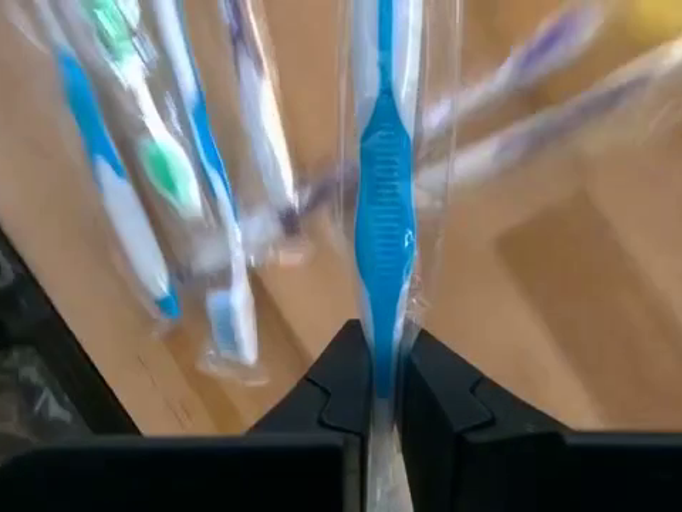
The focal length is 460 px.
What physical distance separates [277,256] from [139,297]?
0.219ft

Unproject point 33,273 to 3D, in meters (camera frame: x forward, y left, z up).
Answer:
(0.210, 0.142, -0.008)

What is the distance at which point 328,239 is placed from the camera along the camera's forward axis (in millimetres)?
188

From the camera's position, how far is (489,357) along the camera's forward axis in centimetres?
18.6

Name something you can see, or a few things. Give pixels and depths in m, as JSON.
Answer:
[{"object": "blue brush", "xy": [381, 187], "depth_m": 0.083}]

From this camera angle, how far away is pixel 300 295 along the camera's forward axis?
19.3 cm

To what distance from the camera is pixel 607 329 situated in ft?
0.581

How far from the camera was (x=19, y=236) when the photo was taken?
20.8 centimetres

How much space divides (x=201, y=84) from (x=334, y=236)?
0.082m

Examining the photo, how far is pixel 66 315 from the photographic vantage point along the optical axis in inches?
8.32

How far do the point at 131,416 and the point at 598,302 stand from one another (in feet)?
0.687

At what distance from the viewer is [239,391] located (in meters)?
0.204

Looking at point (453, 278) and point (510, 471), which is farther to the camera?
point (453, 278)

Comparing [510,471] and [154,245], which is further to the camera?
[154,245]

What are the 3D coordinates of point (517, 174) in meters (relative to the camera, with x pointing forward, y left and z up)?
(0.173, -0.067, 0.031)

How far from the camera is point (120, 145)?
7.55 inches

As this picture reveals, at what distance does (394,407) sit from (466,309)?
10.3 cm

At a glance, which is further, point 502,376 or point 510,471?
point 502,376
